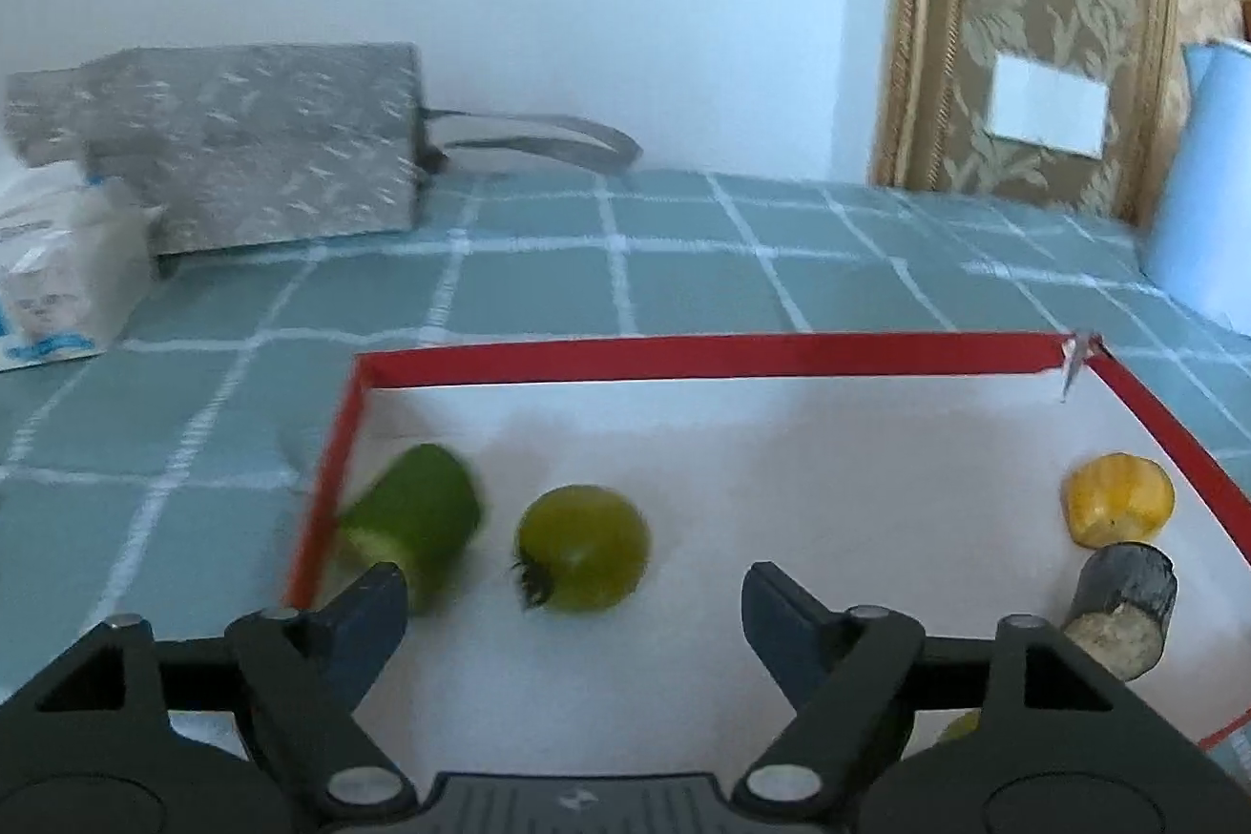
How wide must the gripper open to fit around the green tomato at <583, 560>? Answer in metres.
0.034
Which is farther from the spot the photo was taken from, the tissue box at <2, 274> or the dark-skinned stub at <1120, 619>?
tissue box
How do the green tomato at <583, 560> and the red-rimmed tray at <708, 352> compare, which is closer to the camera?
green tomato
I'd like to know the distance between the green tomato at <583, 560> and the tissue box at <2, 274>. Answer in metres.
0.315
